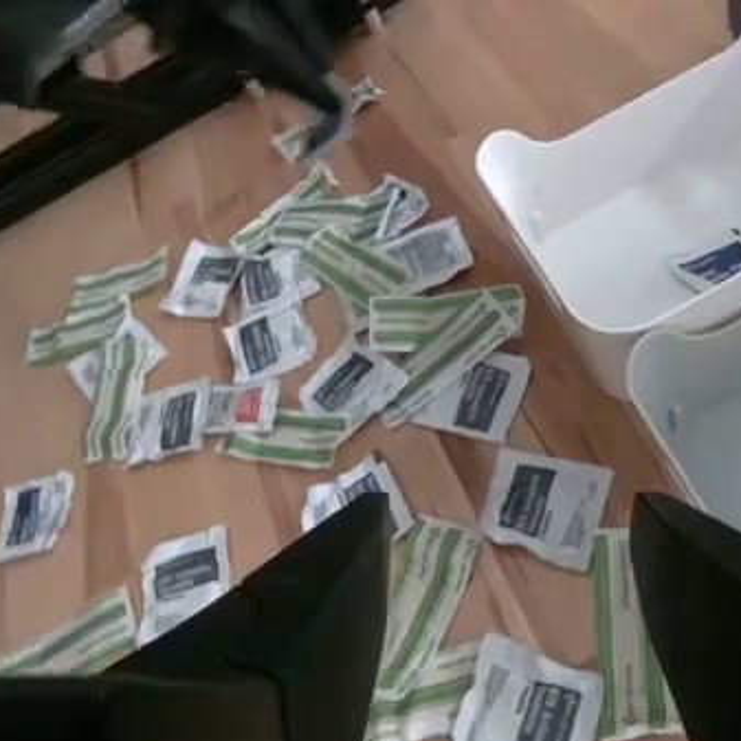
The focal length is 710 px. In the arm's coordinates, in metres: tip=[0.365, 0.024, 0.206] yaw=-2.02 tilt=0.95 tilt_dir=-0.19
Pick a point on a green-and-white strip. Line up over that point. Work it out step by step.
Green-and-white strip: at (638, 702)
Spot straight below the gripper: (663, 701)
Offset right in the image ≈ -0.010 m
Offset up in the image ≈ 0.000 m
Image right, in the arm's axes = (cos(yaw), sin(yaw)) = (cos(-2.02), sin(-2.02)) = (-0.434, -0.901)
Image up, in the arm's axes = (-sin(yaw), cos(yaw)) = (0.901, -0.434)
Move = offset right × image right + offset up × image up = -0.010 × (-0.434, -0.901) + 0.000 × (0.901, -0.434) = (0.004, 0.009) m
Goal = tip + move = (0.365, 0.024) + (0.004, 0.009) = (0.369, 0.033) m
Length of the move = √(0.004² + 0.009²) = 0.010 m
Already lined up (within 0.02 m)? 0.010 < 0.02, so yes
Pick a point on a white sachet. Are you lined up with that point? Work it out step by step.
White sachet: at (531, 711)
Spot straight below the gripper: (663, 701)
Offset right in the image ≈ -0.053 m
Offset up in the image ≈ -0.002 m
Image right, in the arm's axes = (cos(yaw), sin(yaw)) = (cos(-2.02), sin(-2.02)) = (-0.434, -0.901)
Image up, in the arm's axes = (-sin(yaw), cos(yaw)) = (0.901, -0.434)
Move = offset right × image right + offset up × image up = -0.053 × (-0.434, -0.901) + (-0.002) × (0.901, -0.434) = (0.021, 0.049) m
Goal = tip + move = (0.365, 0.024) + (0.021, 0.049) = (0.386, 0.073) m
Length of the move = √(0.021² + 0.049²) = 0.053 m
Lined up (within 0.02 m)? 0.053 ≥ 0.02, so no
